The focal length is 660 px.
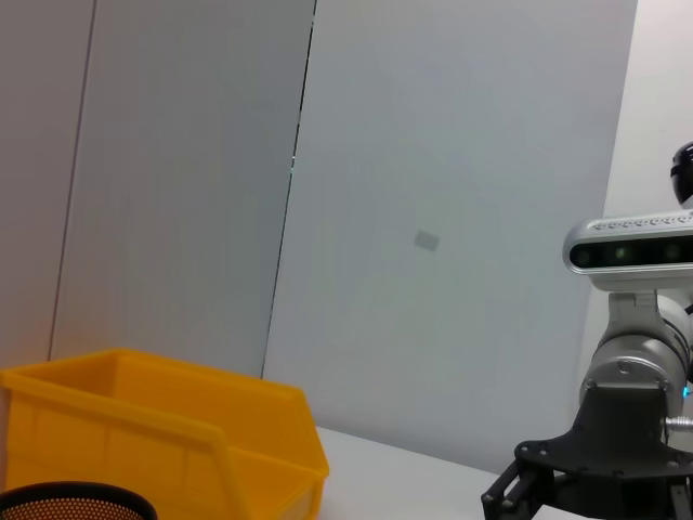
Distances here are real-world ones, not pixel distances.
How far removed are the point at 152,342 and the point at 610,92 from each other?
1.953 ft

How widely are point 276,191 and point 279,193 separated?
0.01 m

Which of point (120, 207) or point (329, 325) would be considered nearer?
point (120, 207)

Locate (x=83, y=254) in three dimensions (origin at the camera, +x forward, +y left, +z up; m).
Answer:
(0.542, 0.208, 0.008)

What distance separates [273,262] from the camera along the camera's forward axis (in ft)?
2.93

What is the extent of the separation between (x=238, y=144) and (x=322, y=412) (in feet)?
1.22

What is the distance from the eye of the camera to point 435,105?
84.8 cm

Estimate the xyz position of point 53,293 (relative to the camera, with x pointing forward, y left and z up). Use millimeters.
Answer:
(516, 222, -23)

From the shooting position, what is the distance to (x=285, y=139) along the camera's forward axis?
34.32 inches

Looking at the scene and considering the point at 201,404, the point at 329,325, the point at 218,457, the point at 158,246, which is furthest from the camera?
the point at 329,325

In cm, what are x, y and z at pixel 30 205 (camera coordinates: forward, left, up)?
(48.2, 22.3, 4.2)

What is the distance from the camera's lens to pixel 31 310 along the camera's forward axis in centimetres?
49.7

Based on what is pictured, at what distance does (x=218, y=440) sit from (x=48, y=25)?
1.029ft

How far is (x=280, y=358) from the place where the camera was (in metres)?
0.91

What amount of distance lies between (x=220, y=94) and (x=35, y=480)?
415mm

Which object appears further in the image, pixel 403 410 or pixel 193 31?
pixel 403 410

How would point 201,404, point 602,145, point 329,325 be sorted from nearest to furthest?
point 201,404 < point 602,145 < point 329,325

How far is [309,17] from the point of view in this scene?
88.4cm

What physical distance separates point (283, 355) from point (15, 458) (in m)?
0.46

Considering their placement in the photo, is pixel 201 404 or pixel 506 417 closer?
pixel 201 404

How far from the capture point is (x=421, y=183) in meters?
0.85

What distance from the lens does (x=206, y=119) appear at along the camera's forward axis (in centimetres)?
68.5

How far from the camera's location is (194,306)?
0.72 m
